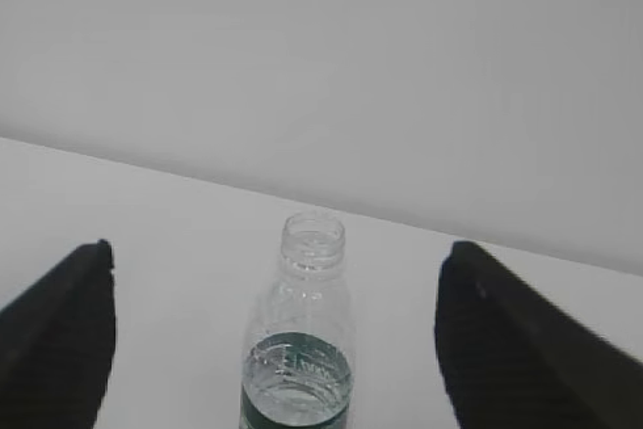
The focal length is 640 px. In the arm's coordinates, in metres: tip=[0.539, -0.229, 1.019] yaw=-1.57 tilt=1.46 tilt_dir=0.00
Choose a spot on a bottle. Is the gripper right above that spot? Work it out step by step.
Bottle: at (299, 378)
Where the gripper would land: below the image
Gap right in the image ≈ 0.028 m
Gap up in the image ≈ 0.117 m
Image right, in the arm's axes = (cos(yaw), sin(yaw)) = (cos(-1.57), sin(-1.57)) = (0.001, -1.000)
Image up, in the arm's axes = (-sin(yaw), cos(yaw)) = (1.000, 0.001)
Move = gap right × image right + gap up × image up = 0.028 × (0.001, -1.000) + 0.117 × (1.000, 0.001) = (0.117, -0.028) m
Goal = tip + move = (0.539, -0.229) + (0.117, -0.028) = (0.656, -0.257) m
Distance to move = √(0.117² + (-0.028)²) = 0.120 m
Lined up (within 0.02 m)? 0.120 ≥ 0.02, so no
